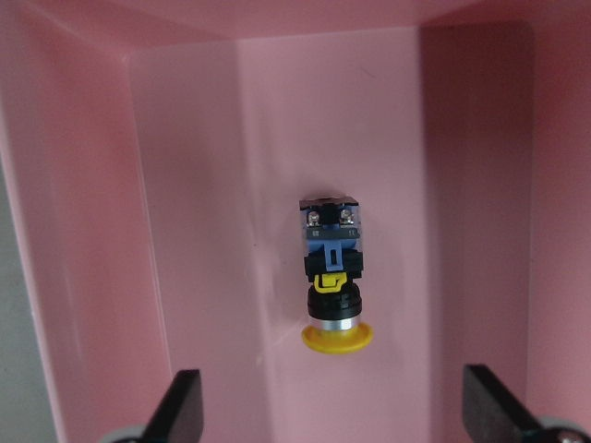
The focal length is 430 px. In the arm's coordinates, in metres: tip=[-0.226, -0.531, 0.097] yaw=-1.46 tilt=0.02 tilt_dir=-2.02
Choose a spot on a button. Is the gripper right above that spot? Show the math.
Button: at (337, 281)
Spot straight below the gripper: (319, 322)
Error right in the image: about 0.010 m
Error up in the image: about 0.022 m
Image right, in the arm's axes = (cos(yaw), sin(yaw)) = (cos(-1.46), sin(-1.46)) = (0.111, -0.994)
Image up, in the arm's axes = (-sin(yaw), cos(yaw)) = (0.994, 0.111)
Move = error right * image right + error up * image up = 0.010 * (0.111, -0.994) + 0.022 * (0.994, 0.111) = (0.023, -0.007) m
Goal = tip + move = (-0.226, -0.531) + (0.023, -0.007) = (-0.203, -0.538) m
Length of the move = sqrt(0.023^2 + (-0.007)^2) = 0.024 m
Lined up (within 0.02 m)? 0.024 >= 0.02, so no
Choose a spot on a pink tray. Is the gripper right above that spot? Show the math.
Pink tray: at (93, 232)
Spot straight below the gripper: (319, 322)
Error right in the image: about -0.103 m
Error up in the image: about 0.052 m
Image right, in the arm's axes = (cos(yaw), sin(yaw)) = (cos(-1.46), sin(-1.46)) = (0.111, -0.994)
Image up, in the arm's axes = (-sin(yaw), cos(yaw)) = (0.994, 0.111)
Move = error right * image right + error up * image up = -0.103 * (0.111, -0.994) + 0.052 * (0.994, 0.111) = (0.040, 0.108) m
Goal = tip + move = (-0.226, -0.531) + (0.040, 0.108) = (-0.186, -0.423) m
Length of the move = sqrt(0.040^2 + 0.108^2) = 0.115 m
Lined up (within 0.02 m)? 0.115 >= 0.02, so no
